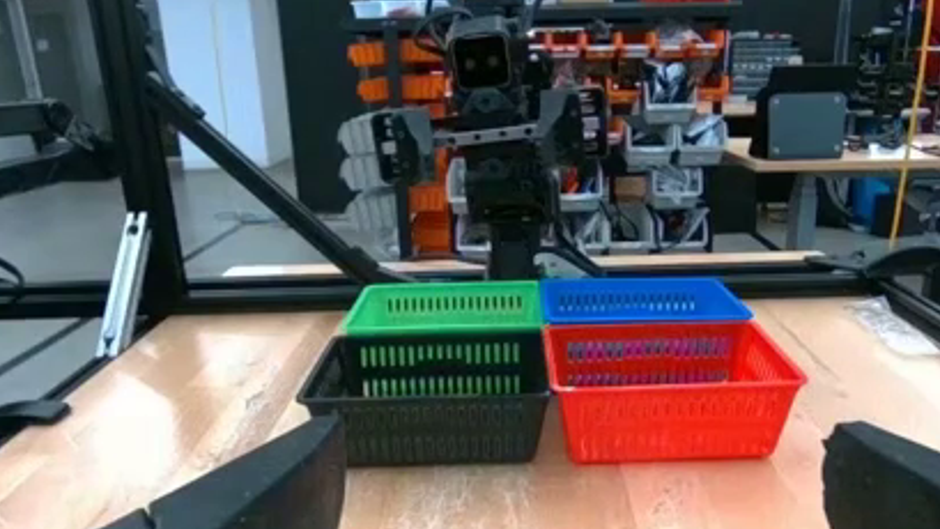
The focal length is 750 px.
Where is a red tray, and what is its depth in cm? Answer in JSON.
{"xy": [674, 392], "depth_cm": 42.9}
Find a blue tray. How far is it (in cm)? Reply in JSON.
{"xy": [598, 300], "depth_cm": 60.6}
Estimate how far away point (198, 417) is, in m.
0.53
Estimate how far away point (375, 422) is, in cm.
44.0
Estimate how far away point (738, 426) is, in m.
0.44
